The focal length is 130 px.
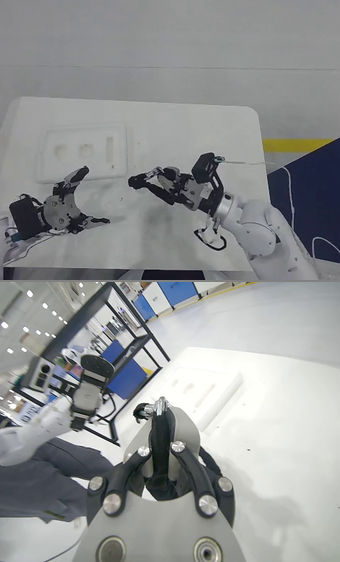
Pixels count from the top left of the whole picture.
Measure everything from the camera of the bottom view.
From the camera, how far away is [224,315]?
6.597ft

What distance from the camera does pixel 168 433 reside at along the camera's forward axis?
10.2cm

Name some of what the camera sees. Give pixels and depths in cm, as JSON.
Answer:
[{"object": "sleeve", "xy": [159, 441], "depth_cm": 10.1}]

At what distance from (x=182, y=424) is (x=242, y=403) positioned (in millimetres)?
319

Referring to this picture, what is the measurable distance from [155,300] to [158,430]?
5.489 metres

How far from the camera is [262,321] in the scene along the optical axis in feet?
4.516

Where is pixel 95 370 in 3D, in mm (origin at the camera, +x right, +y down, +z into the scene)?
(-135, -92, 243)

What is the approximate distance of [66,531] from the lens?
1317mm

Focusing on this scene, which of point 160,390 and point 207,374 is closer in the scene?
point 207,374

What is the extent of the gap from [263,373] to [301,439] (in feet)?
0.691

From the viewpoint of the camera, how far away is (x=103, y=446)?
1.930 metres

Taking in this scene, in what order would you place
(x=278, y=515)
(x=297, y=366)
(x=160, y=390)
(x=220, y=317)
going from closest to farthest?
(x=278, y=515)
(x=297, y=366)
(x=160, y=390)
(x=220, y=317)

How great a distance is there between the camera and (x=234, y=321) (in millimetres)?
1737

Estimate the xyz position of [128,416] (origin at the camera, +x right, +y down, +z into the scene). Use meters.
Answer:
(-0.195, -0.002, 0.678)

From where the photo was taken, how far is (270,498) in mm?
210

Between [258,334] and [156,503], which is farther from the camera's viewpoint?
[258,334]

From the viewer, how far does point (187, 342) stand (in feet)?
7.372

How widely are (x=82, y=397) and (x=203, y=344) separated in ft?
6.766
